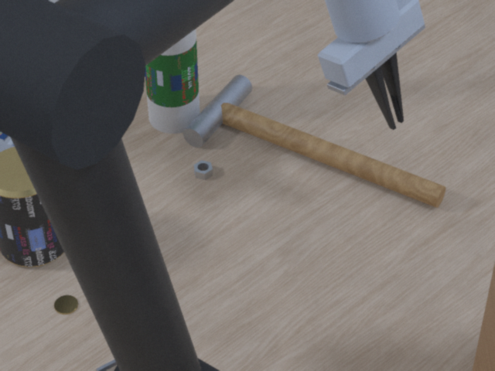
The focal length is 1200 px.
Prompt: how far between the coin seen at (66, 304) and the hammer seen at (304, 144)
[feet]
Response: 1.1 ft

Prompt: How much distance lies between the can seen at (23, 217) and pixel (206, 168), point to point? [feet]
Response: 0.8 ft

Prompt: Could you work out the distance between the nut seen at (203, 173) and pixel (369, 175)? [feet]
Response: 0.6 ft

Prompt: Given 2 ft, is the can seen at (23, 217) nearer the camera than that? Yes or no?
Response: no

Prompt: What's the depth of the coin seen at (66, 304) in this frame? [feet]
Response: 3.9 ft

Prompt: Would you say pixel (25, 193) or pixel (247, 115) is farther from the camera?
Response: pixel (247, 115)

